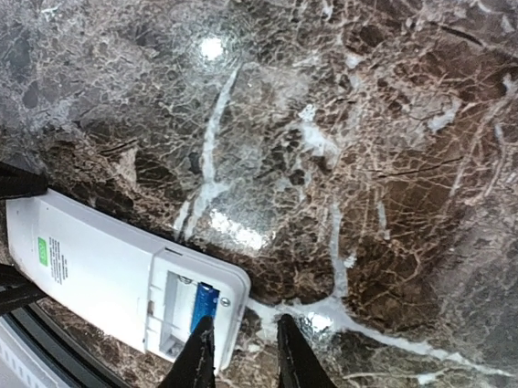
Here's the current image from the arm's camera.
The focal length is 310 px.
<question>How far sideways must you move the gripper to be aligned with the green ECO sticker? Roughly is fine.</question>
<answer>left: 10 cm</answer>
<question>What depth does the camera see the green ECO sticker at? Roughly is fine.</question>
<answer>13 cm</answer>
<question>Does the ray from the fingers go within 3 cm of the blue battery? (yes/no)</question>
<answer>yes</answer>
